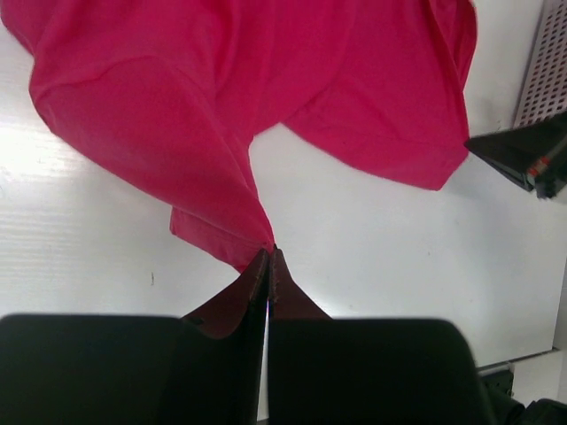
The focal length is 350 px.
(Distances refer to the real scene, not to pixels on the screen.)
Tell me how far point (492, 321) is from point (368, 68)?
48.3 cm

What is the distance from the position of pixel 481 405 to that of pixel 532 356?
84.1 cm

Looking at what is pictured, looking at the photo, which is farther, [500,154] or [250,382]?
[500,154]

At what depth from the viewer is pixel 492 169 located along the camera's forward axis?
551 mm

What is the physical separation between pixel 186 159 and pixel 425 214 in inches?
14.33

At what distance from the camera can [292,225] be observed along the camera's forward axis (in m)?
0.386

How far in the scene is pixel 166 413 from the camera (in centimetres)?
3.2

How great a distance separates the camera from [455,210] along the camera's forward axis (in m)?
0.518

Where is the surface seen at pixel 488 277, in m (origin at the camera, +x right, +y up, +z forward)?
(0.343, -0.103, 0.578)

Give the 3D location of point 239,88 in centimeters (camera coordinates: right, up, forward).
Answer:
(-4.0, 11.8, 31.9)

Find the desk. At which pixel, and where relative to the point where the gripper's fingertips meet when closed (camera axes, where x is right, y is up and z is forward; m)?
[35, 150], offset (-0.187, 0.067, 0.119)

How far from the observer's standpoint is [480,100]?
520 mm

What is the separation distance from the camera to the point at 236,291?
97 millimetres

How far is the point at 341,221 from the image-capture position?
1.370ft

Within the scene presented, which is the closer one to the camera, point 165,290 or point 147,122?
point 147,122

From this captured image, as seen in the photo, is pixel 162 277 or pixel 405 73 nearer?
pixel 162 277

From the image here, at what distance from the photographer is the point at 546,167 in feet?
1.086

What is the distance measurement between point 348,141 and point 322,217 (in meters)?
0.093
